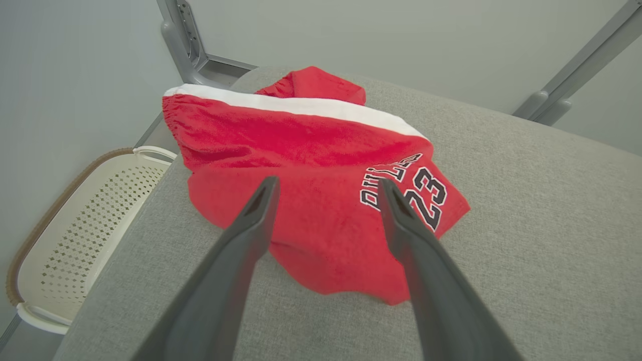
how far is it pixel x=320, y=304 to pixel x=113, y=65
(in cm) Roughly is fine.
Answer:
Estimated: 58 centimetres.
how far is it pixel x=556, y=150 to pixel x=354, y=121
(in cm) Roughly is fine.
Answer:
Estimated: 30 centimetres.
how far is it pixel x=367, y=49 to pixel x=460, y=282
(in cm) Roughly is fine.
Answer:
Estimated: 68 centimetres.
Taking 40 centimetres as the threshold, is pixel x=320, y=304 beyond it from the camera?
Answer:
No.
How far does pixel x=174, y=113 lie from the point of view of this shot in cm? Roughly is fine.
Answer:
Approximately 22 centimetres.
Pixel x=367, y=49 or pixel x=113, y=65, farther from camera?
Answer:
Pixel x=367, y=49 is the more distant one.
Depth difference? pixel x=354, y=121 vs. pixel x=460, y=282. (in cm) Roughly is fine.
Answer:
It's 14 centimetres deeper.
